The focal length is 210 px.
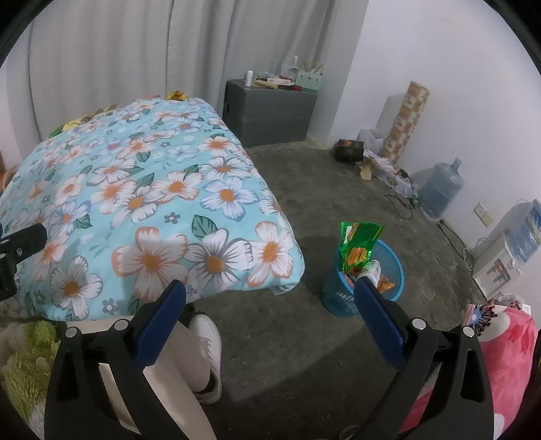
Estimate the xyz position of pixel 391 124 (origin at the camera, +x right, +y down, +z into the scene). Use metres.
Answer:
(1.060, -0.858, 1.417)

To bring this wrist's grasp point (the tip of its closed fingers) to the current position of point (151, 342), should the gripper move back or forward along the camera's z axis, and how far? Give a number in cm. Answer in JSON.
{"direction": "back", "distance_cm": 6.6}

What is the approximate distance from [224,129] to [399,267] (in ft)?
2.080

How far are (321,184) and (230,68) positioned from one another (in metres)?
0.980

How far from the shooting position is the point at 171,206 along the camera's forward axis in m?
0.208

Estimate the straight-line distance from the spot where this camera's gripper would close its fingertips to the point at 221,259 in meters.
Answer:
0.077

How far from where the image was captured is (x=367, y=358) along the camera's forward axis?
557mm

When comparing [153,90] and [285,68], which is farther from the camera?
[285,68]

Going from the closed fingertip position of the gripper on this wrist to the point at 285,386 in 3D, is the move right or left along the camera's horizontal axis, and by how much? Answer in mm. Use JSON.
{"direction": "right", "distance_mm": 51}

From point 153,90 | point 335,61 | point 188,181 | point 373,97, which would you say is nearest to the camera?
point 188,181

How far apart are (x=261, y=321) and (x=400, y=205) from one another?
1.152 meters

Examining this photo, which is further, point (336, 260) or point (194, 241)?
point (336, 260)

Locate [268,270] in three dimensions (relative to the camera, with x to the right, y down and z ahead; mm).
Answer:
(0, 48, 210)

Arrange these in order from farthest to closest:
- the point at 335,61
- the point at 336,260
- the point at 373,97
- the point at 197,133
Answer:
the point at 373,97 → the point at 335,61 → the point at 336,260 → the point at 197,133

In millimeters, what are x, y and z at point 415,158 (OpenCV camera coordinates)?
(1166, -516, 1302)

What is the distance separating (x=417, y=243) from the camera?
3.211ft

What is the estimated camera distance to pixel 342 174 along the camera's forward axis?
4.215 feet

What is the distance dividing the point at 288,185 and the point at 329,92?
834 mm

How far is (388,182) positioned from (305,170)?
655mm

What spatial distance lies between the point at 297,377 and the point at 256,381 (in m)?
0.125

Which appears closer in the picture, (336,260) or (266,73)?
(336,260)

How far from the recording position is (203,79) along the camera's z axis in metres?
1.012

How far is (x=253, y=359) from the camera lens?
1.741 feet

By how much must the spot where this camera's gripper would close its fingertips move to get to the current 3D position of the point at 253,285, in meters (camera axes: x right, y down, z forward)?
(-0.017, 0.027, 0.078)

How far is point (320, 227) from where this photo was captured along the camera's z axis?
928mm

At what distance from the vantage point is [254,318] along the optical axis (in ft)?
2.041

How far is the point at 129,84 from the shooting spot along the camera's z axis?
30.09 inches
